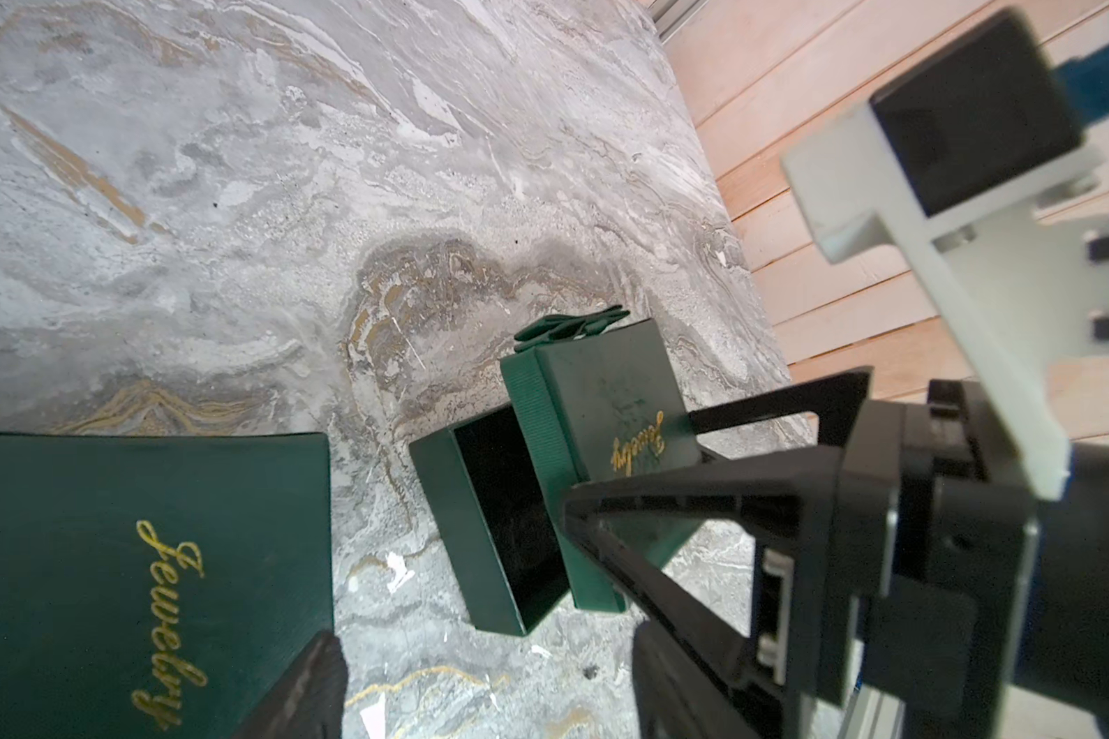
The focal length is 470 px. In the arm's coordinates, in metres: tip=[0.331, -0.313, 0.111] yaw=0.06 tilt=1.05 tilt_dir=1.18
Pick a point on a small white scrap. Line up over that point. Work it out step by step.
Small white scrap: pixel (376, 726)
Going straight down, the gripper lands at: (323, 630)
Offset right in the image ≈ 0.024 m
Offset up in the image ≈ -0.030 m
Image right, in the arm's axes = (cos(yaw), sin(yaw)) = (cos(0.06), sin(0.06)) = (0.998, 0.060)
Image up, in the arm's axes = (-sin(yaw), cos(yaw)) = (-0.060, 0.998)
Move = offset right × image right + offset up × image up = 0.024 × (0.998, 0.060) + (-0.030) × (-0.060, 0.998) = (0.026, -0.028) m
New position = tip + move = (0.331, -0.313) + (0.026, -0.028) = (0.357, -0.341) m
Distance to move = √(0.026² + (-0.028)²) = 0.038 m
Lined up before moving (within 0.02 m)? 0.038 ≥ 0.02, so no
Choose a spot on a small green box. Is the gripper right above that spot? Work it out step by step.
Small green box: pixel (474, 467)
Going straight down, the gripper lands at: (323, 630)
Offset right in the image ≈ 0.043 m
Offset up in the image ≈ 0.054 m
Image right, in the arm's axes = (cos(yaw), sin(yaw)) = (cos(0.06), sin(0.06)) = (0.998, 0.060)
Image up, in the arm's axes = (-sin(yaw), cos(yaw)) = (-0.060, 0.998)
Move = offset right × image right + offset up × image up = 0.043 × (0.998, 0.060) + 0.054 × (-0.060, 0.998) = (0.040, 0.056) m
New position = tip + move = (0.331, -0.313) + (0.040, 0.056) = (0.371, -0.257) m
Distance to move = √(0.040² + 0.056²) = 0.069 m
Lined up (within 0.02 m)? 0.069 ≥ 0.02, so no
